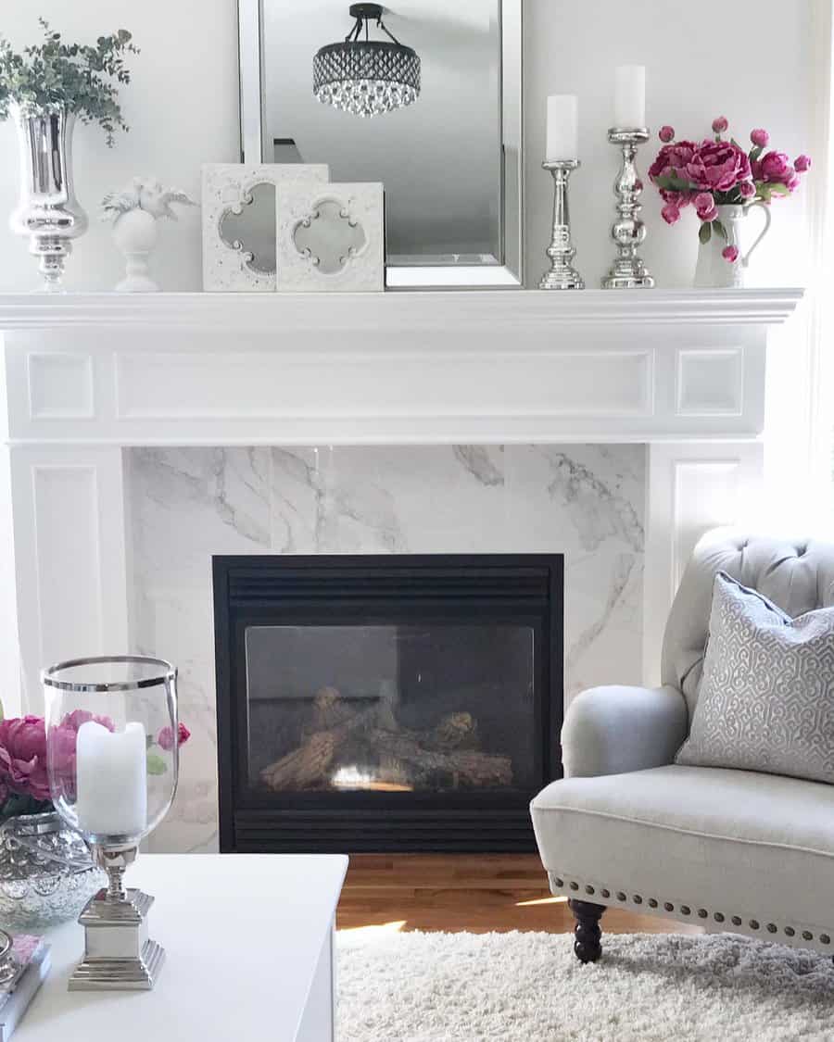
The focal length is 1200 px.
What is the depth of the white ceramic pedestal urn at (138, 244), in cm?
293.6
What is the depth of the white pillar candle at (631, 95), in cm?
287.3
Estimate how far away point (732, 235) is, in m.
2.930
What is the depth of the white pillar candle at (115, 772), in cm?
145.4
